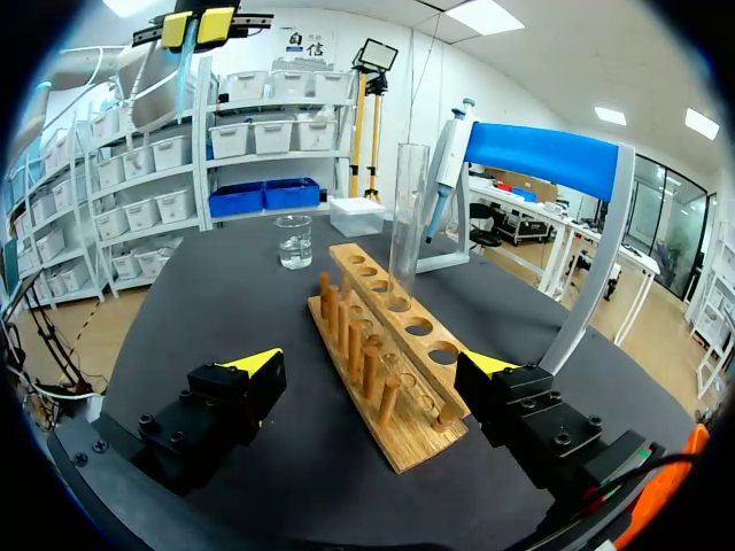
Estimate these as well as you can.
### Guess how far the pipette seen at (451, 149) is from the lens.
29.4 cm

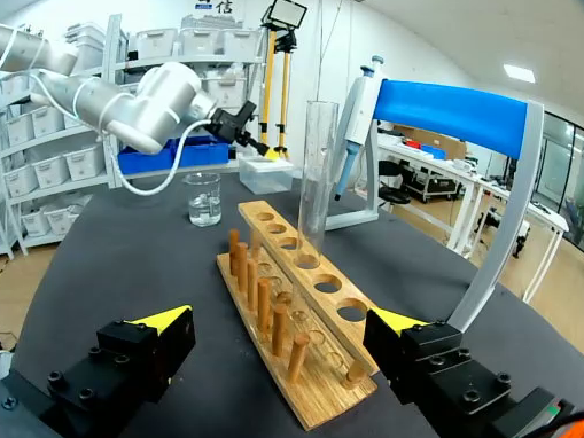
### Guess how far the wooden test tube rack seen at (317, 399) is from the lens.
14.8 cm

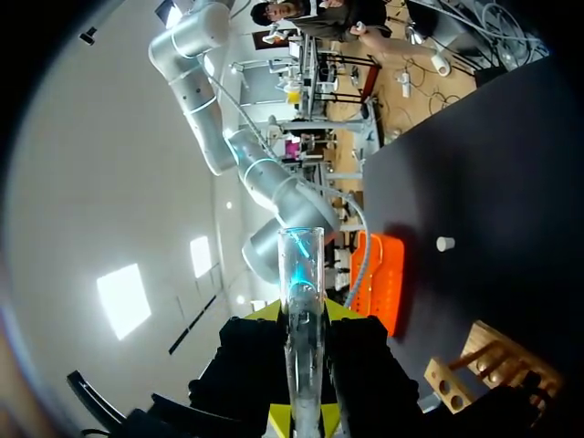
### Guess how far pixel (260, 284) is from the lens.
546.7 cm

